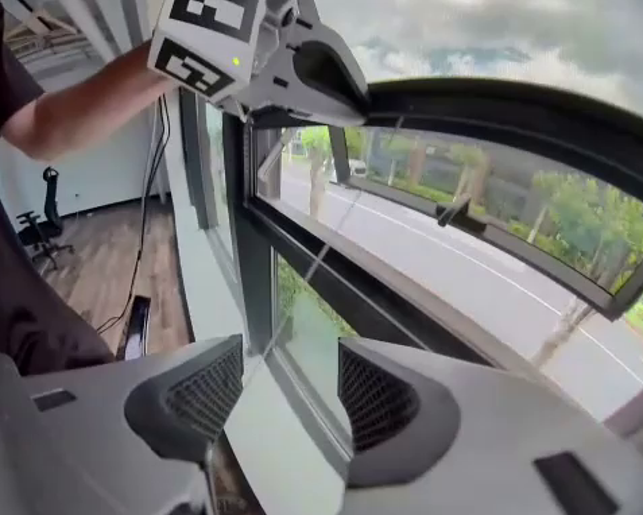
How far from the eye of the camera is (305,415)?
784 millimetres

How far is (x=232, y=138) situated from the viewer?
0.416 meters

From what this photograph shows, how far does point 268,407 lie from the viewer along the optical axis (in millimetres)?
784

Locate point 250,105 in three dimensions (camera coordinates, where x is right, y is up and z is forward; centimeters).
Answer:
(-5.1, 11.7, 12.5)

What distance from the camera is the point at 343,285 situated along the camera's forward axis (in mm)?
292

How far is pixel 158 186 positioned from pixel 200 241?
181.1cm

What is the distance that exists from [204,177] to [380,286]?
2073 mm

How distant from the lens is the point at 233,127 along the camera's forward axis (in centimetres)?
40.1

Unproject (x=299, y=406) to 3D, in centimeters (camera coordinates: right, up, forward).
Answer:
(-7.3, -67.0, 81.5)

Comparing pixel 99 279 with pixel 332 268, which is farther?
pixel 99 279

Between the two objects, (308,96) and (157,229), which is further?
(157,229)

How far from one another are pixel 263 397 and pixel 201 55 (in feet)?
3.539

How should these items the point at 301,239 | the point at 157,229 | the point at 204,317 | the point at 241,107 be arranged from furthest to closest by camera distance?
the point at 157,229 > the point at 204,317 > the point at 301,239 > the point at 241,107

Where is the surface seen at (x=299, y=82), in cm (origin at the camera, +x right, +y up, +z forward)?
(-1.2, 14.3, 13.2)

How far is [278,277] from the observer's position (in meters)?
0.740

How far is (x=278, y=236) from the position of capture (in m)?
0.415

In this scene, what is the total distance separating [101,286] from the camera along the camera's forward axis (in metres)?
1.154

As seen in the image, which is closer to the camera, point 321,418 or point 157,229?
point 321,418

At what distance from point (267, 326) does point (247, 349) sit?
0.201 m

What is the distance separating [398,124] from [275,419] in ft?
3.410

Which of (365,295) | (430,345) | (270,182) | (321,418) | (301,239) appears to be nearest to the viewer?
(430,345)

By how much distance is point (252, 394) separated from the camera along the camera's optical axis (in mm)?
816

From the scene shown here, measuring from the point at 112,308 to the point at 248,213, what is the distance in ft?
5.088
